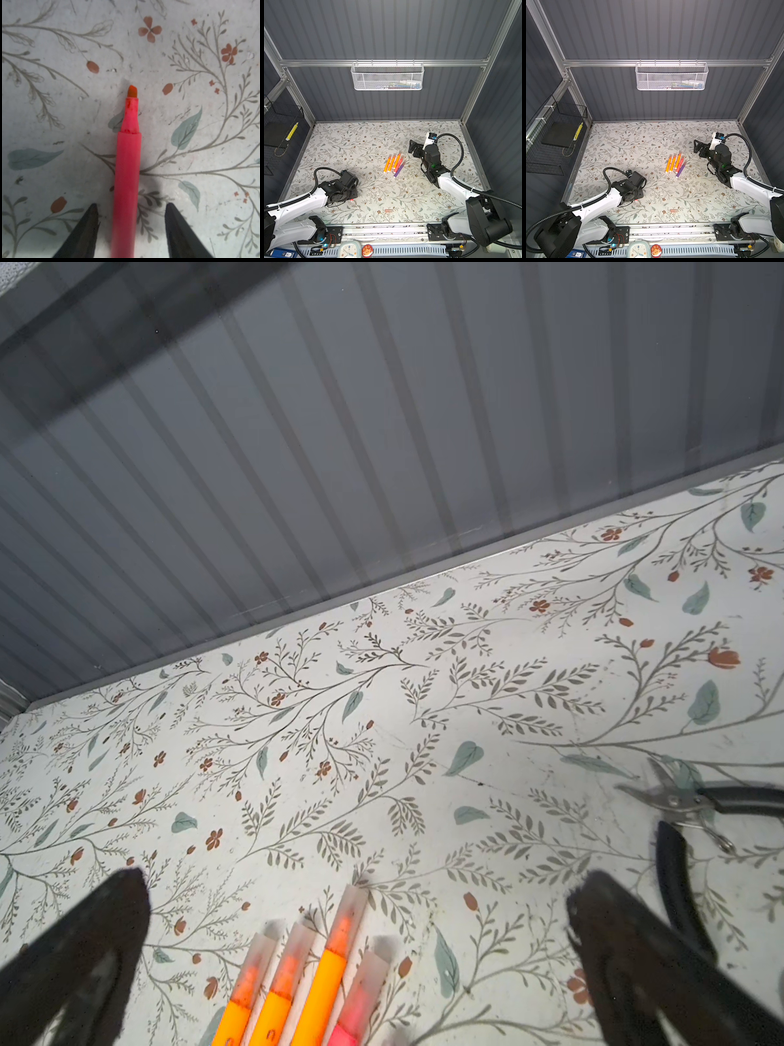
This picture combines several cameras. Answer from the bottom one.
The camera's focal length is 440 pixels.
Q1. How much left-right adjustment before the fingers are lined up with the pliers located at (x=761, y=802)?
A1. Right: 7.9 in.

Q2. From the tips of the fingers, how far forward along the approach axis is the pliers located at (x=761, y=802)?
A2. Roughly 3.8 in.

